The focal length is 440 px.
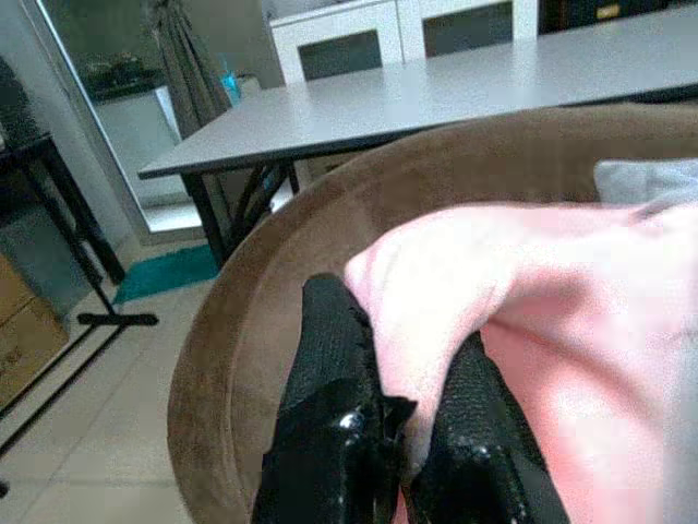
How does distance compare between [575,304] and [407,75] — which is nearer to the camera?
[575,304]

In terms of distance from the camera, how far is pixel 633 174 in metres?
0.43

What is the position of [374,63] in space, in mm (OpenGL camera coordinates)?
(68, 528, -1206)

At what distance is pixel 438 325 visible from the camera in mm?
64

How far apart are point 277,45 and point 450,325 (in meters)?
1.32

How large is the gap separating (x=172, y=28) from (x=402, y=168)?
4.211ft

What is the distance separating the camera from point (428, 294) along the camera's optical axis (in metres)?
0.07

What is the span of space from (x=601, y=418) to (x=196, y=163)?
0.75m

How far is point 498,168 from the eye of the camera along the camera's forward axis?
0.53 meters

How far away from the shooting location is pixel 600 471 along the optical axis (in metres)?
0.10

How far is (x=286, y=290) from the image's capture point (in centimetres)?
49.8

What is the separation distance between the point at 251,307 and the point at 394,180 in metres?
0.23

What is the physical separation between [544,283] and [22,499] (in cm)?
141.8

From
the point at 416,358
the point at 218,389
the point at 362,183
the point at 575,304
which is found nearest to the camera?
the point at 416,358

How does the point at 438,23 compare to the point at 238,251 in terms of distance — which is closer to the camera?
the point at 238,251

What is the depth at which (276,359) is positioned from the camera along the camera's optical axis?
0.47 meters

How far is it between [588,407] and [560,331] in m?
0.02

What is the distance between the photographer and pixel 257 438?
1.454 feet

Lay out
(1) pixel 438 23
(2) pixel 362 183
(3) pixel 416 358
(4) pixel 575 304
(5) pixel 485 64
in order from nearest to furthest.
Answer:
(3) pixel 416 358 → (4) pixel 575 304 → (2) pixel 362 183 → (5) pixel 485 64 → (1) pixel 438 23

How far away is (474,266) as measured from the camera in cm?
7.1

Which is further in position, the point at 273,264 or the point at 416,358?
the point at 273,264

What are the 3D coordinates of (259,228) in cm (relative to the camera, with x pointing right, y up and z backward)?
(-11.1, 3.5, -54.3)

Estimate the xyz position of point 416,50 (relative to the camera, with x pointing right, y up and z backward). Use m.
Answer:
(0.176, 0.550, -1.174)
